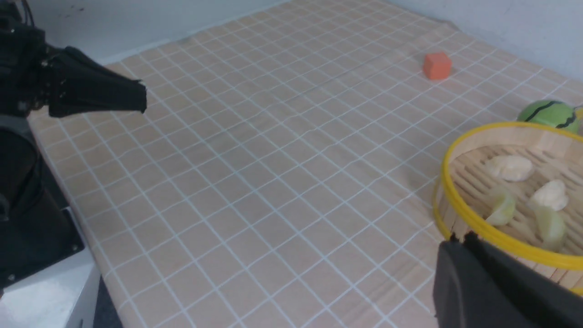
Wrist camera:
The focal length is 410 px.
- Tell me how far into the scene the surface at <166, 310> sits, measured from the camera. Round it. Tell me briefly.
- Close to 18 in.
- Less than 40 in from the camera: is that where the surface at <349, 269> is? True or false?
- True.
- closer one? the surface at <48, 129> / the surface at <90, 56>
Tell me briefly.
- The surface at <48, 129>, I think.
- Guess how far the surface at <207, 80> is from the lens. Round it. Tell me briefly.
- 31 in, roughly.
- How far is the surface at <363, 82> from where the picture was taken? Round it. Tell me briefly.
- Depth: 30 in.
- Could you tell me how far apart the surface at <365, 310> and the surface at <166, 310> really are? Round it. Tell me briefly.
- Estimated: 9 in.
